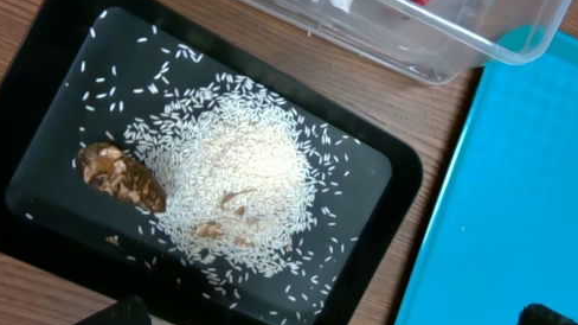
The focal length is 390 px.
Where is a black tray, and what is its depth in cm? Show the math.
Pixel: (14, 169)
Edges: (0, 85), (366, 283)
Size in the image = sqrt((366 - 0)^2 + (283 - 85)^2) = 416 px
True size: about 27.1 cm
Depth = focal length * true size / size in the image = 390 * 27.1 / 416 = 25.4 cm
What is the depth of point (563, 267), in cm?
35.2
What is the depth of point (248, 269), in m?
0.302
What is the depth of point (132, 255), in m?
0.287
